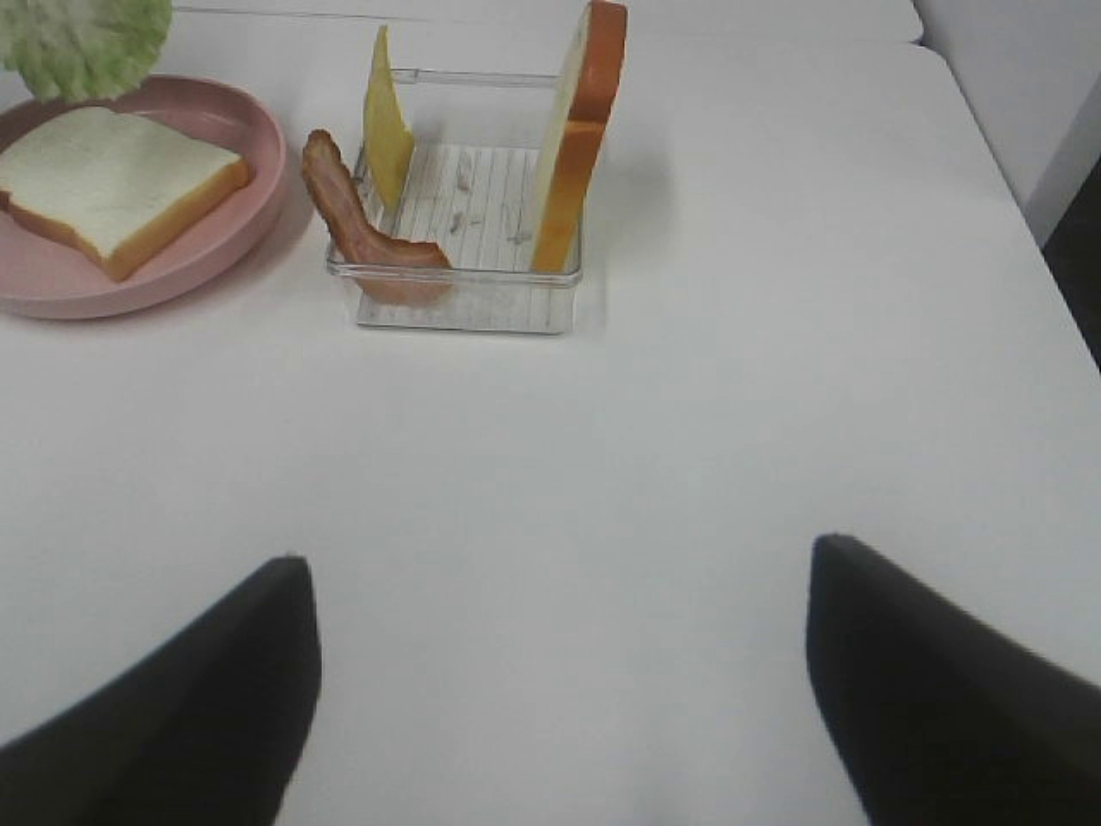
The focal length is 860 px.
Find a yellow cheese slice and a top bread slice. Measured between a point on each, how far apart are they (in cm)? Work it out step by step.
Yellow cheese slice: at (387, 141), depth ≈ 53.2 cm
Top bread slice: at (112, 184), depth ≈ 50.6 cm
Difference across the image ≈ 15.9 cm
Depth difference = 53.2 - 50.6 = 2.6 cm
Straight-line distance = √(difference across the image² + depth difference²) = √(15.9² + 2.6²) = 16.1 cm
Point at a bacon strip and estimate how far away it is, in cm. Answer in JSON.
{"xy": [362, 241], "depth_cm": 45.1}
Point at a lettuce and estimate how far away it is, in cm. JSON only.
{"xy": [78, 50], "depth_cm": 45.5}
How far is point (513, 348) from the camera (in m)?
0.470
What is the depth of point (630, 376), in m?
0.458
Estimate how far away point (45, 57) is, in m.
0.453
